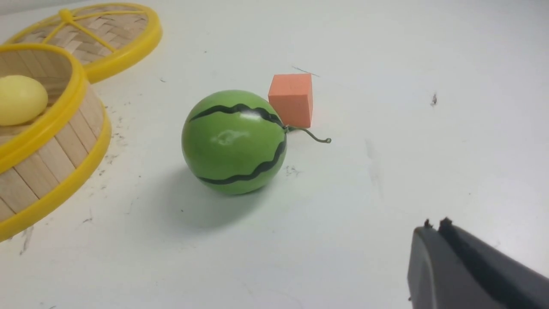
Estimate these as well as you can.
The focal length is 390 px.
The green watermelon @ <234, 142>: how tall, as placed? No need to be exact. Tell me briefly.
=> Its top is 0.08m up.
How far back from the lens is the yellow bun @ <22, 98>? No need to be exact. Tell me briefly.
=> The depth is 0.35m.
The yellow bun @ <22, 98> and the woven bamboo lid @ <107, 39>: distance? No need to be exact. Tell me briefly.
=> ~0.16m
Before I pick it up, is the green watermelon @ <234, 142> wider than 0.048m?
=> yes
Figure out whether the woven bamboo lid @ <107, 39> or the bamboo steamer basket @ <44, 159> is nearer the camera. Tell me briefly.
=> Going with the bamboo steamer basket.
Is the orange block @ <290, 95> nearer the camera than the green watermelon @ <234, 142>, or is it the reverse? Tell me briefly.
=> The green watermelon is nearer the lens.
